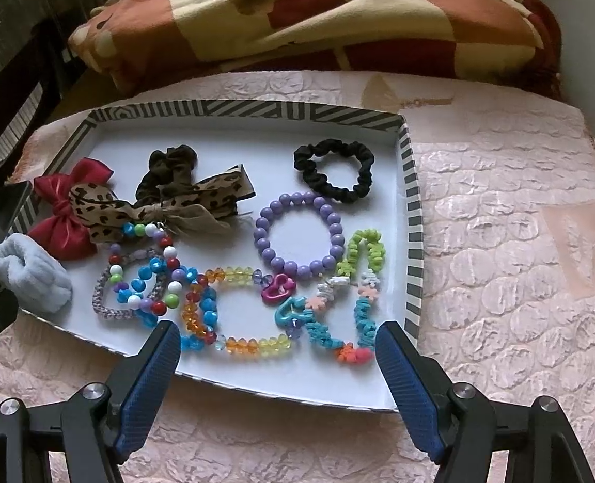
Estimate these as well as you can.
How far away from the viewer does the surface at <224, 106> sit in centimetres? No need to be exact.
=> 26
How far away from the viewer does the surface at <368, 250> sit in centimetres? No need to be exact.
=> 21
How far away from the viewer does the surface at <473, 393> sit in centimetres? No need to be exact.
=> 7
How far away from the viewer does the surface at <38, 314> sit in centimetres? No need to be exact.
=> 18
